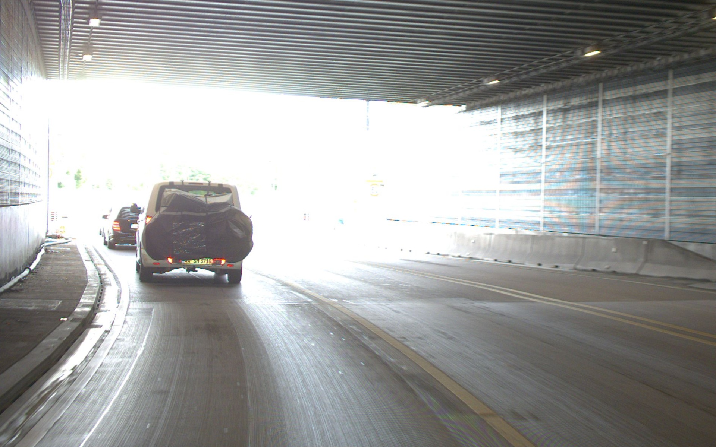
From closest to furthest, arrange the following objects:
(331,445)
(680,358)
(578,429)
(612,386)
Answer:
(331,445)
(578,429)
(612,386)
(680,358)

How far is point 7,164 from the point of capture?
18468mm

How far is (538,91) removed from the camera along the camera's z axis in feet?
130

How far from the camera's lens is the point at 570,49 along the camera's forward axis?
2925 cm

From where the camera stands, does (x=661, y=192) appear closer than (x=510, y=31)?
No

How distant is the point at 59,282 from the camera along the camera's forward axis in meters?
21.2

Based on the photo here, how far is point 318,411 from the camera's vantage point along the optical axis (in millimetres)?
9205

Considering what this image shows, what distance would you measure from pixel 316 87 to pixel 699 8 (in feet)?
67.9

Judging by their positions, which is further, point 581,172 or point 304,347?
point 581,172

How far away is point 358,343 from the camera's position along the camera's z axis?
1355cm

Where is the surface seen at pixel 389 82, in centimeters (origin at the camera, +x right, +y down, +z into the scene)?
(106, -420, 3965)

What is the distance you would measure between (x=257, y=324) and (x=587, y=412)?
7.00 m

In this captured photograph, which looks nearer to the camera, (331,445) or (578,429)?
(331,445)

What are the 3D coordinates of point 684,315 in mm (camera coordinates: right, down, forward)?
(4416, 1285, 17133)

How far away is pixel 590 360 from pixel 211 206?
10342 millimetres

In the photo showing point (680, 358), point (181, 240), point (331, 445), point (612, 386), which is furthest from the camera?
point (181, 240)

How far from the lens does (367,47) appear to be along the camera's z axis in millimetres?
30748

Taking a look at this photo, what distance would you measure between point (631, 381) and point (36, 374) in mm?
4969

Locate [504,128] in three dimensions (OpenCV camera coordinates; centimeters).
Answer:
(491, -297, 4214)

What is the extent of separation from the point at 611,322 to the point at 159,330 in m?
5.67

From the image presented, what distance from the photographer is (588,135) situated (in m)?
35.2

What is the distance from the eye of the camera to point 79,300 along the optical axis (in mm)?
17767

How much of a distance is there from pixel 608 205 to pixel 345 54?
315 inches
